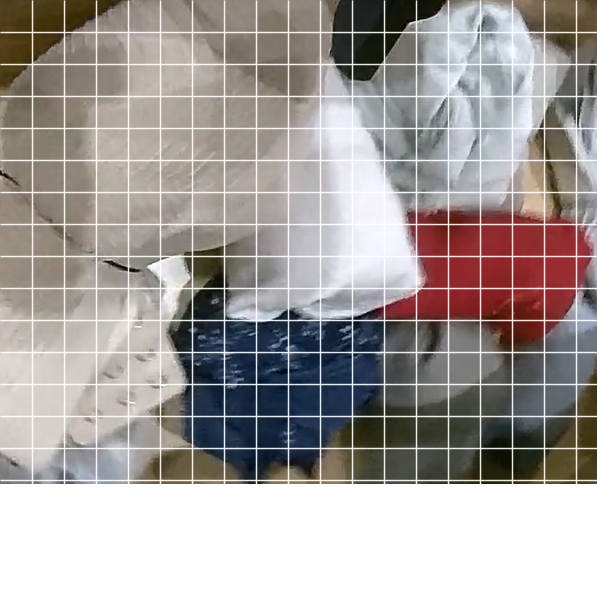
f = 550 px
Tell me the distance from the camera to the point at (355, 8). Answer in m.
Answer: 0.098 m.
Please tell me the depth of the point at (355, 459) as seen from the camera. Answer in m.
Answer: 0.267 m.
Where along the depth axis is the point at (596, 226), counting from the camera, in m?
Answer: 0.304 m.
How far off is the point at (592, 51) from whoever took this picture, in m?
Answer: 0.313 m.
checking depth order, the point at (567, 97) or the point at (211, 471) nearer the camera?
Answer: The point at (211, 471).
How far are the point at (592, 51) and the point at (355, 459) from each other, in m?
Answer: 0.293 m.
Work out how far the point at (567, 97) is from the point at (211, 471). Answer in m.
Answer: 0.303 m.
